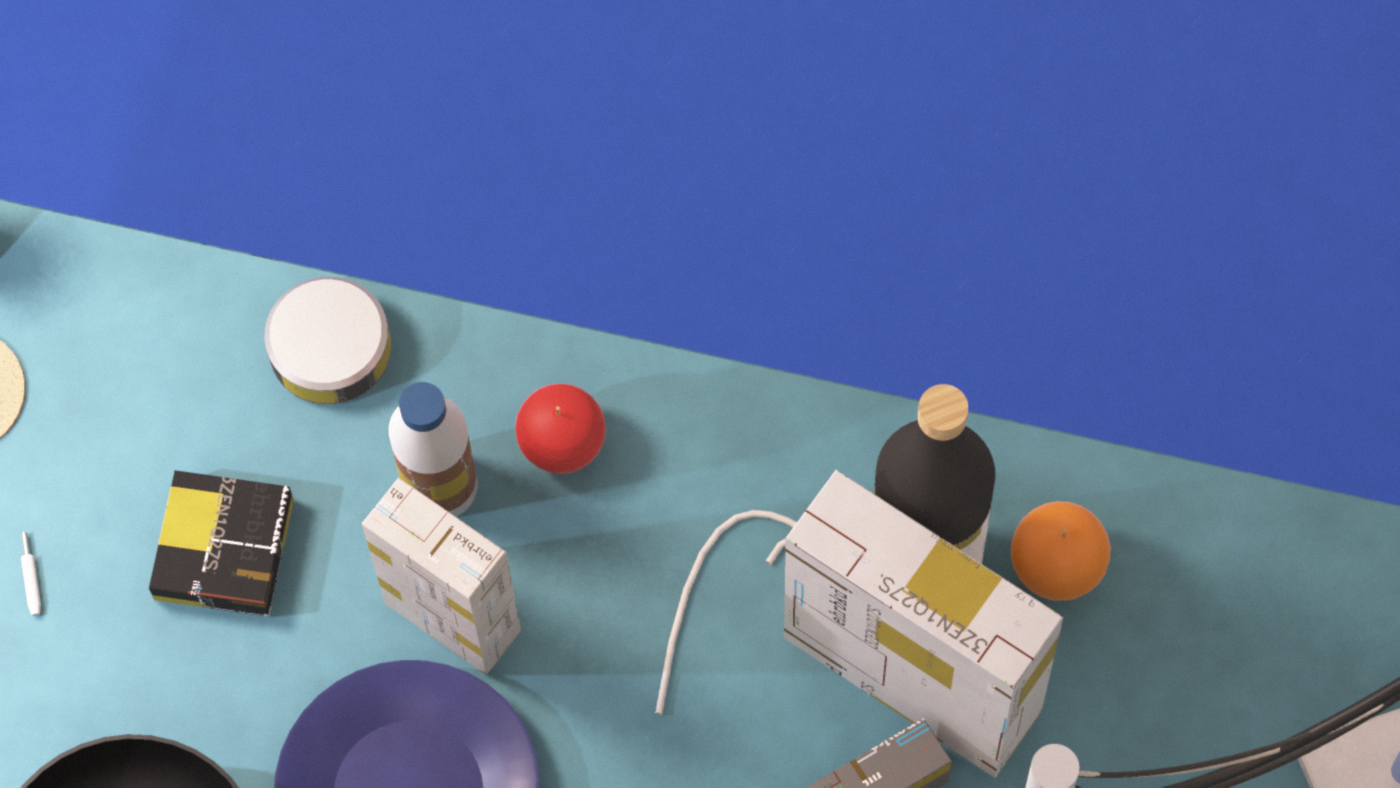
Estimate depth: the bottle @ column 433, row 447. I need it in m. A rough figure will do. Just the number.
2.5
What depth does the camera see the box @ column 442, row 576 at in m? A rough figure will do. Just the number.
2.4
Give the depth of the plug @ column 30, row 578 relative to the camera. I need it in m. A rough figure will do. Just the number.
2.6
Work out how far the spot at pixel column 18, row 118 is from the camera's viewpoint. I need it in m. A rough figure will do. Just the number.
3.6
